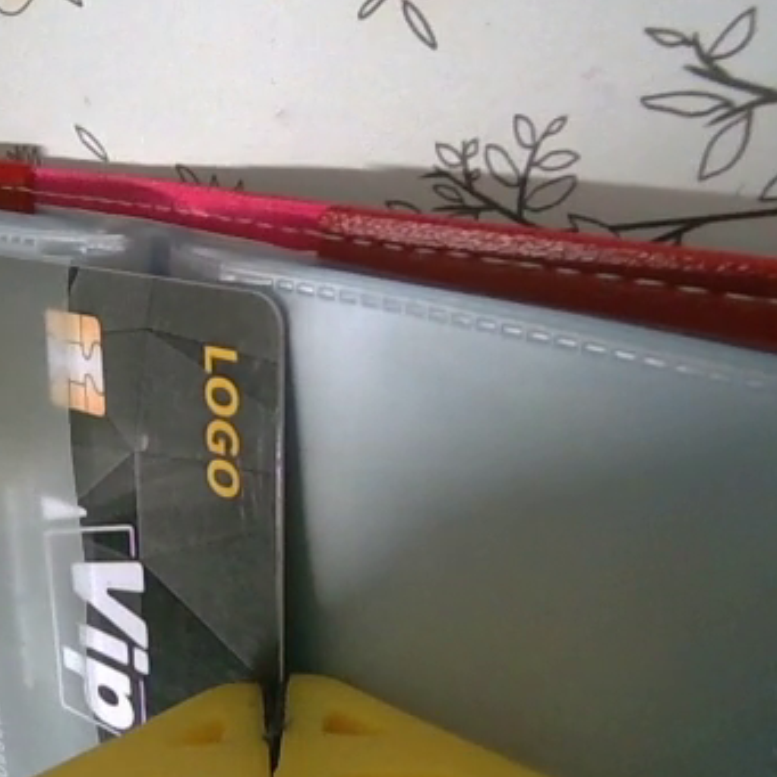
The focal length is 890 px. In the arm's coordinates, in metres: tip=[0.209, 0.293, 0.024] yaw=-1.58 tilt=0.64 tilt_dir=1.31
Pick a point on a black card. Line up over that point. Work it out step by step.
Black card: pixel (142, 502)
Going straight down, the gripper lands at: (334, 666)
Error right in the image ≈ -0.016 m
Error up in the image ≈ 0.021 m
Image right, in the arm's axes = (cos(yaw), sin(yaw)) = (cos(-1.58), sin(-1.58)) = (-0.009, -1.000)
Image up, in the arm's axes = (-sin(yaw), cos(yaw)) = (1.000, -0.009)
Move = error right × image right + error up × image up = -0.016 × (-0.009, -1.000) + 0.021 × (1.000, -0.009) = (0.021, 0.016) m
Target = tip + move = (0.209, 0.293) + (0.021, 0.016) = (0.230, 0.309) m
Length of the move = √(0.021² + 0.016²) = 0.026 m
Lined up before moving (within 0.02 m)? 0.026 ≥ 0.02, so no
